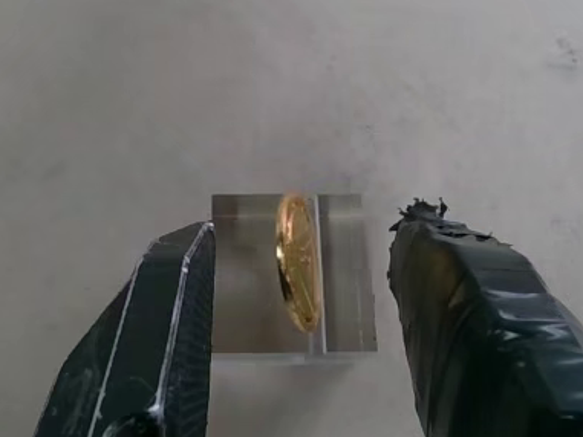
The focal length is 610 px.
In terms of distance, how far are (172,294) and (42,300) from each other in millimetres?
53

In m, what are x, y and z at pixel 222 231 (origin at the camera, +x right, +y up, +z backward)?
(-0.014, -0.002, -0.120)

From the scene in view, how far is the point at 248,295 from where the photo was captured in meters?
0.114

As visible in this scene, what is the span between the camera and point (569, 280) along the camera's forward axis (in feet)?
0.425

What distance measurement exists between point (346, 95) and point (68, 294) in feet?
0.245

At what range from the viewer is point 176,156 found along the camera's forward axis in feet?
0.422

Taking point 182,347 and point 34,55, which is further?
point 34,55

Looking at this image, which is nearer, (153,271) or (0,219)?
(153,271)

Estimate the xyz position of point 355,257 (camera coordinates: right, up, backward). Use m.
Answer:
(0.012, -0.007, -0.120)

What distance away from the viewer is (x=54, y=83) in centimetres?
13.1

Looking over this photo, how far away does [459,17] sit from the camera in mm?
152

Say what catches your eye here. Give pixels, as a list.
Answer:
- small clear block (345, 272)

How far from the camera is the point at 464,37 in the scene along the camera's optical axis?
0.150 m

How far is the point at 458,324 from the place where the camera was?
74 millimetres

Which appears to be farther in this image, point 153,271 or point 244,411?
point 244,411

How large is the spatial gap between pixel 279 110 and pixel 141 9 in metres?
0.042

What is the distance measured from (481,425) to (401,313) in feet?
0.085

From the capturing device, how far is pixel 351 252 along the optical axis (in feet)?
0.393
